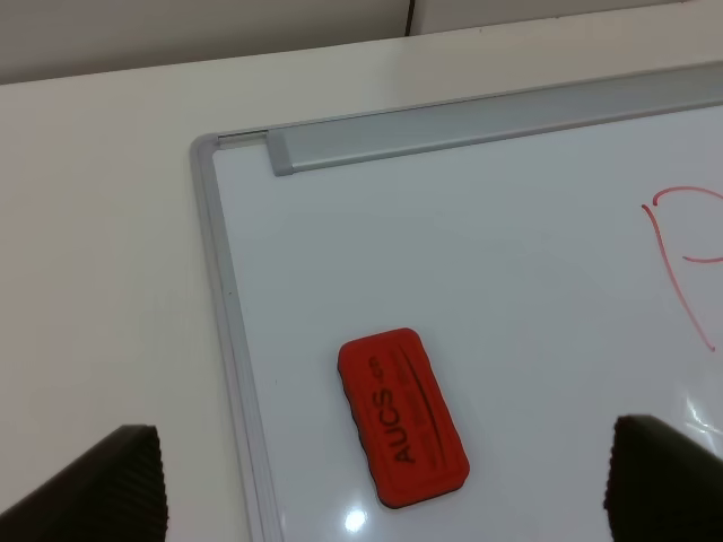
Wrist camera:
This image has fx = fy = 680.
The surface at (257, 323) is how far from the camera?
Roughly 48.2 cm
Next: the surface at (2, 370) or the surface at (333, 197), which is closer to the camera?
The surface at (2, 370)
Give me the range from the camera to the surface at (50, 64).
Roughly 57.9 cm
Find the distance between the surface at (5, 375) and the camera.
Roughly 45.4 cm
I'd like the distance from the camera to the surface at (288, 229).
Roughly 52.0 cm
depth from camera for the surface at (121, 245)
Roughly 50.6 cm
